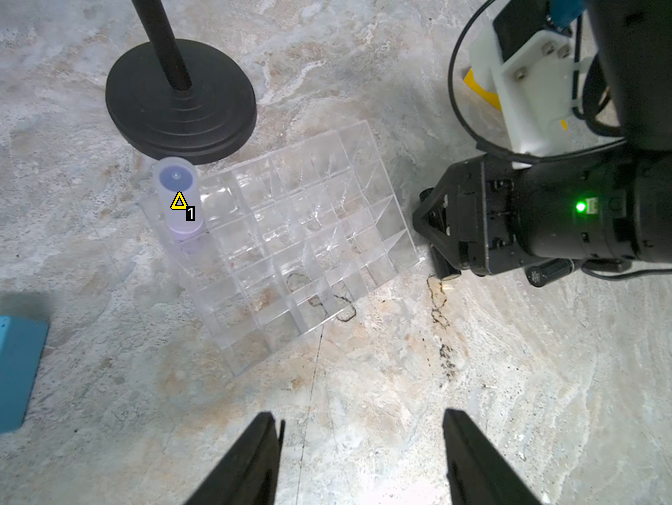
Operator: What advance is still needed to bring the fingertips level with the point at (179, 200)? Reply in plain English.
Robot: Along the gripper's pointing direction, the point at (179, 200) lies ahead of the fingertips by 6.4 centimeters.
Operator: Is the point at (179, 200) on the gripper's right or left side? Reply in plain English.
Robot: Aligning the TCP with the point at (179, 200) requires a shift to the left.
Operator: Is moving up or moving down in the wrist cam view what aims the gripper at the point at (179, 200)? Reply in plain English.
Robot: In the camera picture, the vertical way to aim at the point at (179, 200) is up.
